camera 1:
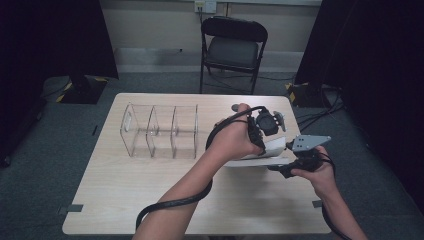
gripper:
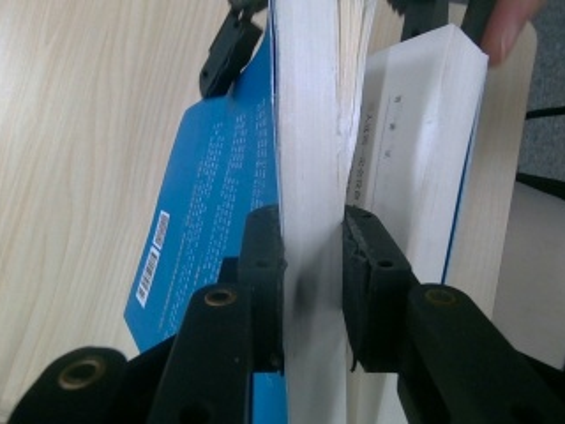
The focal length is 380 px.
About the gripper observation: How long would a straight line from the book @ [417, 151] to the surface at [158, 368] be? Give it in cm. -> 11.0 centimetres
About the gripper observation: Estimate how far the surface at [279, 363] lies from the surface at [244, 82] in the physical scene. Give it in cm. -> 15.3 centimetres
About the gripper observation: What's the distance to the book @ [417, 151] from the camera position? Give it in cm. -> 13.6 centimetres
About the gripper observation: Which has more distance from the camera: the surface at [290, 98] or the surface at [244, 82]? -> the surface at [244, 82]
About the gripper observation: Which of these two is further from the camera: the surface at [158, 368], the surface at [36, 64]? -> the surface at [36, 64]
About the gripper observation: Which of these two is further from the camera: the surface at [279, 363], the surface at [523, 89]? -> the surface at [523, 89]
